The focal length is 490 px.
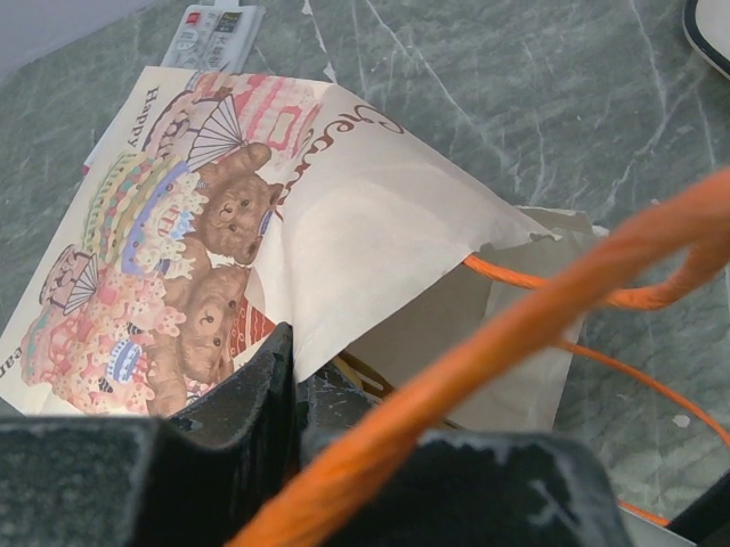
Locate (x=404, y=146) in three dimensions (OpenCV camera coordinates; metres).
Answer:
(0.013, -0.043, 0.168)

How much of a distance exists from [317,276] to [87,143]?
1.279 feet

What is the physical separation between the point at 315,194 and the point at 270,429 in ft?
0.315

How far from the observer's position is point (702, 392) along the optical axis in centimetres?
28.8

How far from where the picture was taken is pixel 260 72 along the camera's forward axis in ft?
1.347

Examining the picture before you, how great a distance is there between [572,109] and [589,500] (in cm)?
36.5

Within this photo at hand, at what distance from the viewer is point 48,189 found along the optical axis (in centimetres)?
41.8

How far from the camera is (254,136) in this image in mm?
213

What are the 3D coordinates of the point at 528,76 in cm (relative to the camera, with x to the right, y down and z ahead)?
(11.6, -14.1, 36.4)

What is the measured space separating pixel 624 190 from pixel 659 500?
18.2cm

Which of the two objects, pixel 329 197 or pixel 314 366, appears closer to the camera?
pixel 314 366

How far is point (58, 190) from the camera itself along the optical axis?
415mm

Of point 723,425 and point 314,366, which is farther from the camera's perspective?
point 723,425

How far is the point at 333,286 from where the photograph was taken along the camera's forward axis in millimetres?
137

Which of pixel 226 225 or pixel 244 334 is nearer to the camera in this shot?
pixel 244 334

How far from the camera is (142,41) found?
0.449 meters

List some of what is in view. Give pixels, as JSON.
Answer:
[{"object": "orange cord handle", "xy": [567, 299]}]

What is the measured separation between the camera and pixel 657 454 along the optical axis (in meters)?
0.282
